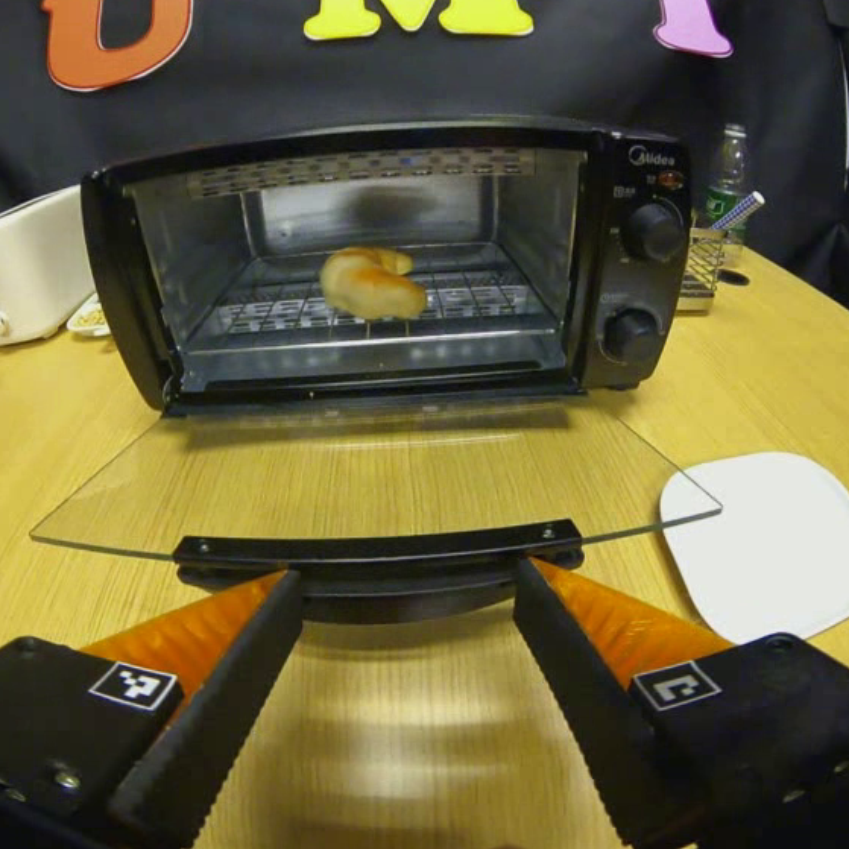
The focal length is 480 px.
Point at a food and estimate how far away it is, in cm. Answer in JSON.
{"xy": [365, 287], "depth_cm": 27.6}
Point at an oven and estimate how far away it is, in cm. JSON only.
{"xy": [216, 268], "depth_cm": 33.1}
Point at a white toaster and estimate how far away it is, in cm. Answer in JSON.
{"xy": [20, 260], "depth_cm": 35.7}
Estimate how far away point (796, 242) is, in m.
0.661
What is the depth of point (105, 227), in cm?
20.1
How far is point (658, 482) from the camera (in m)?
0.224
